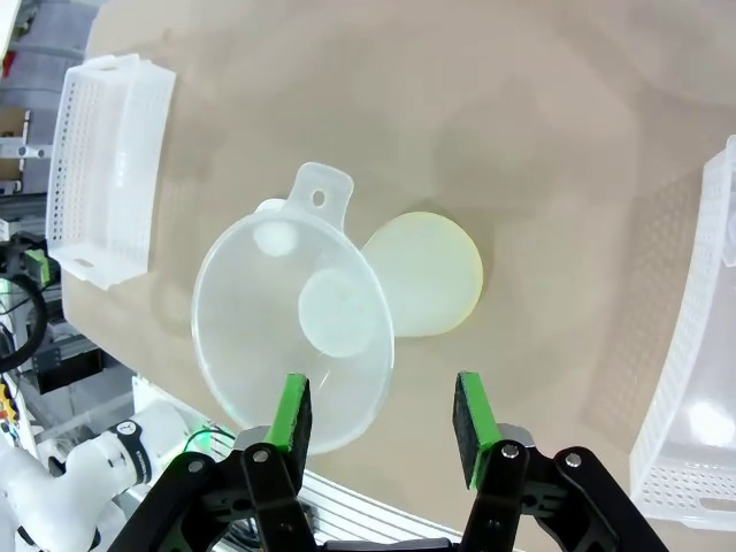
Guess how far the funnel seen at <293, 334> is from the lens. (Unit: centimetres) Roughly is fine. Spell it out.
twenty-one centimetres
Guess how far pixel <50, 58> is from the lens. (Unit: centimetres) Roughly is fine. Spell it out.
two hundred three centimetres
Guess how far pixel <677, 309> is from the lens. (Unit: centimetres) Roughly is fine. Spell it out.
twenty-eight centimetres
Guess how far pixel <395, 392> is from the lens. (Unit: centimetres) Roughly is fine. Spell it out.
thirty-nine centimetres
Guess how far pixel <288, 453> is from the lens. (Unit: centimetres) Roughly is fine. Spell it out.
ten centimetres
